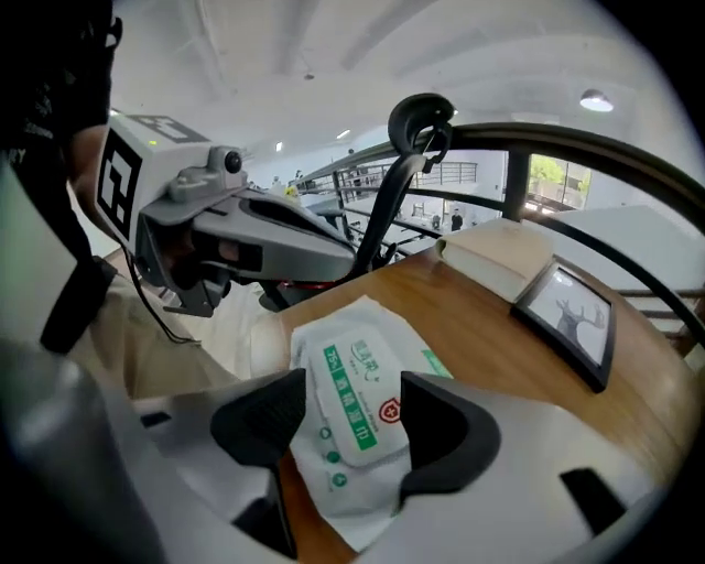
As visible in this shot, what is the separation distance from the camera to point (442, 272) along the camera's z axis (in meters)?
0.255

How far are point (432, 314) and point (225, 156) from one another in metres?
0.251

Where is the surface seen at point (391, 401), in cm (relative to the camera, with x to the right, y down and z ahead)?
(2.6, 7.7, 9.9)

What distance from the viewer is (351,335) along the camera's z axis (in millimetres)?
145

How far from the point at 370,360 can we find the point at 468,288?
0.621 ft

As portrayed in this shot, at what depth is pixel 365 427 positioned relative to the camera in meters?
0.089

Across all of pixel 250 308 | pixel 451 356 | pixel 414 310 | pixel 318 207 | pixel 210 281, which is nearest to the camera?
pixel 210 281

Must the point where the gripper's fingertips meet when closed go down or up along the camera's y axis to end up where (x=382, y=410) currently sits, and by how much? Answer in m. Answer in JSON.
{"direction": "down", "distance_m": 0.028}

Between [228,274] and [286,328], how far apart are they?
128mm

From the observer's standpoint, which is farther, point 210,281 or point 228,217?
point 210,281

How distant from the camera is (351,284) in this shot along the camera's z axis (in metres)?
0.275

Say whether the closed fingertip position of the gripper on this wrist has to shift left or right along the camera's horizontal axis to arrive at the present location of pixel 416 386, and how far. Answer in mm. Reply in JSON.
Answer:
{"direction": "right", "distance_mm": 38}

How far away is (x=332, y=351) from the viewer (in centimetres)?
13.3

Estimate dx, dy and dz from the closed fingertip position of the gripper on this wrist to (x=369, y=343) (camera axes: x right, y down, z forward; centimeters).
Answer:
(2.1, -0.7, 3.0)

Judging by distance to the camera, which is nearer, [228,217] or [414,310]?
[228,217]

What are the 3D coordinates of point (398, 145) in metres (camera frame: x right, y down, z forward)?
(0.092, -0.290, 0.271)

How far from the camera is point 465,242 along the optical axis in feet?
0.756

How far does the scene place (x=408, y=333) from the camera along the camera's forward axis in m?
0.144

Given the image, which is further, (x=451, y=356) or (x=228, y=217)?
(x=451, y=356)

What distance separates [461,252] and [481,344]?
0.486 feet

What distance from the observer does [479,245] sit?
0.714 feet

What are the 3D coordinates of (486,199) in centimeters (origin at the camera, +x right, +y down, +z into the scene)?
(41.4, -27.5, 39.9)

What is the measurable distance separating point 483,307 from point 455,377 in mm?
106

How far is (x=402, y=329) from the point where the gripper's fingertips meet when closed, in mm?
69

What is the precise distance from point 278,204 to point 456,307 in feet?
0.744

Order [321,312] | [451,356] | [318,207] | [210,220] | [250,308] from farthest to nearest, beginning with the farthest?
[250,308] > [318,207] > [321,312] > [451,356] > [210,220]

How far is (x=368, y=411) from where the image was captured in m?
0.096
